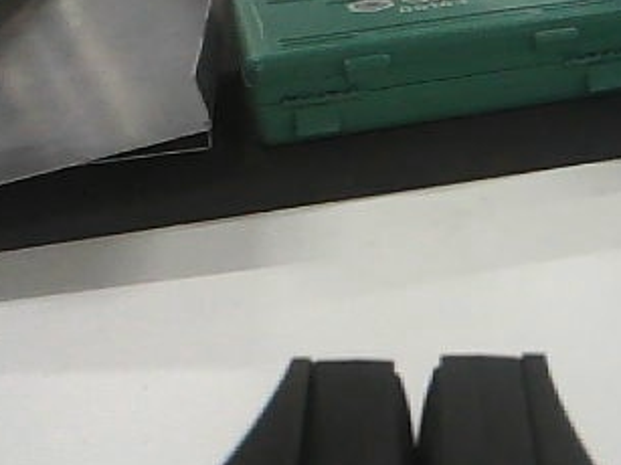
Tell me: the point at (116,455) or the point at (94,176), which is nearer the camera? -> the point at (116,455)
Estimate depth: the point at (205,150). Report lengths in cm. -> 80 centimetres
How much extra distance from the camera does the point at (13,431) have compared with the point at (441,435) in cm? -> 45 centimetres
How far back from the lens is the point at (379,233) in cm? -> 72 centimetres
Find the distance between the point at (419,73) and the camera. Report lengths in cm. -> 78 centimetres
